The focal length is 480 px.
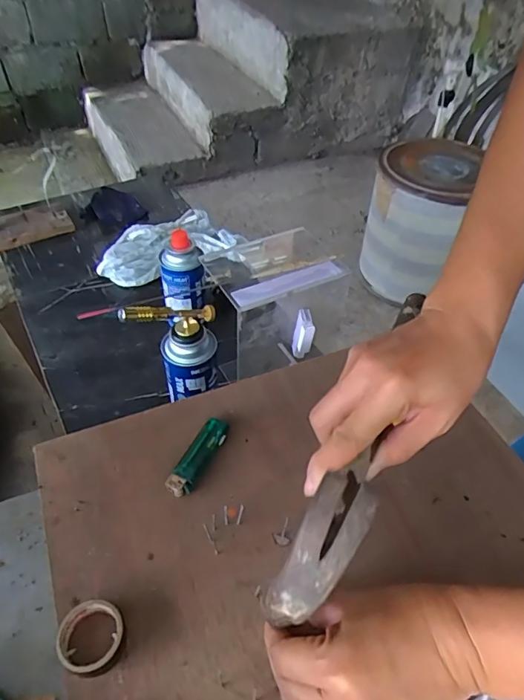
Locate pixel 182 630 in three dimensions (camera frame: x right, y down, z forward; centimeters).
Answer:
(-5.8, 20.4, 35.2)

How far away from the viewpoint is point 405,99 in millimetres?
2410

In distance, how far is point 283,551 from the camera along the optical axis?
39.5 cm

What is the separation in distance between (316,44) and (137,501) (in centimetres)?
228.7

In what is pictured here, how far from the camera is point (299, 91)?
2.226m

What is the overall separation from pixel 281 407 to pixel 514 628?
266 millimetres

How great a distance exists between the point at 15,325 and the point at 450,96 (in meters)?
1.654

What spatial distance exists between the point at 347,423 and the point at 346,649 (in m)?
0.130

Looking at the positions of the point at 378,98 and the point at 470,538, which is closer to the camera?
the point at 470,538

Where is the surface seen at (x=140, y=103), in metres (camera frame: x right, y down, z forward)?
(-0.642, -1.302, 2.555)

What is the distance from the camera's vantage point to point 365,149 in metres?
2.562

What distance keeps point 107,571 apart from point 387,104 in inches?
102.35

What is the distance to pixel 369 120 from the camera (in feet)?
8.046

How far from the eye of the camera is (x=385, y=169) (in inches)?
62.23

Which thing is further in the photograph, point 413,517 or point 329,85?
point 329,85

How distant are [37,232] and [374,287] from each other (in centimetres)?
115.6

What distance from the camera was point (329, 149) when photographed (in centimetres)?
250.4

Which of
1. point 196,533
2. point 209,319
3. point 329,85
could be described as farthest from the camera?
point 329,85

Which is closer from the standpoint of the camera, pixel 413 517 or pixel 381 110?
pixel 413 517

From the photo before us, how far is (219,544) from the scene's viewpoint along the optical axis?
39.5cm

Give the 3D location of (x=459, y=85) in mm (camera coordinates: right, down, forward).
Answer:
(720, -961, 1759)

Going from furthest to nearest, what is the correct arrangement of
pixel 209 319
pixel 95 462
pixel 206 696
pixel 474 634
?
pixel 209 319
pixel 95 462
pixel 206 696
pixel 474 634

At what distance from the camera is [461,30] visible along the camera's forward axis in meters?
2.034
